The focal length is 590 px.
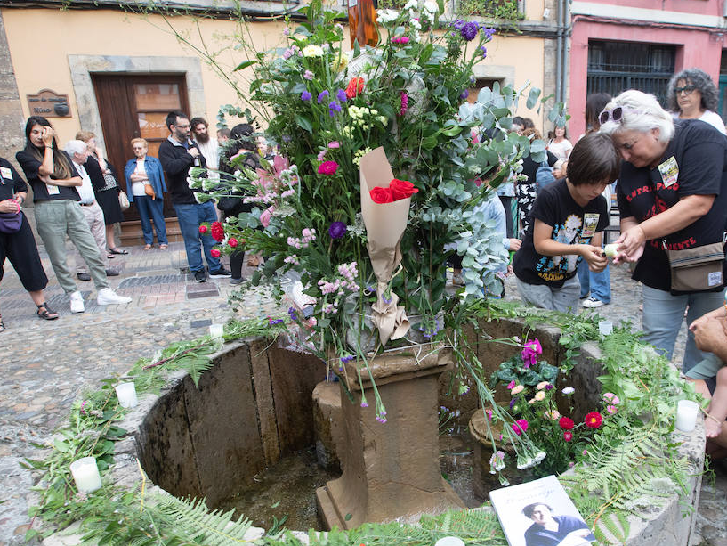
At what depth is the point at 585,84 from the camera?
11.6 metres

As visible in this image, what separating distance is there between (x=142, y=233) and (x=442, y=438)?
7654mm

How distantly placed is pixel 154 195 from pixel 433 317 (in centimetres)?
777

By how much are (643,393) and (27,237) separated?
5753mm

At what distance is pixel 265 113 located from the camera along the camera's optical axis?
217cm

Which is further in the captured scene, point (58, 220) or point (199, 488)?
point (58, 220)

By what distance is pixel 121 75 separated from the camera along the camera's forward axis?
968 centimetres

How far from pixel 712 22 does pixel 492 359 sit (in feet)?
41.0

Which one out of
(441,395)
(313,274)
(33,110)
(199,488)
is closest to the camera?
(313,274)

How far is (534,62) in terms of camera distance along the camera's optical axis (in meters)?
11.2

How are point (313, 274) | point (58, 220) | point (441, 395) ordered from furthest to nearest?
point (58, 220) → point (441, 395) → point (313, 274)

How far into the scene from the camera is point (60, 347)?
5236 mm

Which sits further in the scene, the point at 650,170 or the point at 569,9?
the point at 569,9

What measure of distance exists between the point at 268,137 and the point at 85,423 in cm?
116

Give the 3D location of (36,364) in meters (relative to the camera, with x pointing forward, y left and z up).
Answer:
(4.89, 2.45, -0.71)

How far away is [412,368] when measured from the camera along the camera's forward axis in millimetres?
2032

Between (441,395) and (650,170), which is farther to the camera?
(441,395)

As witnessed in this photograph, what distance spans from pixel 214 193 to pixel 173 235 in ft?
27.9

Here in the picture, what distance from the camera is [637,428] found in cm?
177

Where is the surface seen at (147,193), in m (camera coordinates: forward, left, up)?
(8.94, 2.98, 1.10)

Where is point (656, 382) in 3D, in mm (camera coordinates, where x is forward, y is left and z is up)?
(2009, -1076, -402)

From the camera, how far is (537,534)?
1.40 meters

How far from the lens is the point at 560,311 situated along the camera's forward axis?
3.15 metres
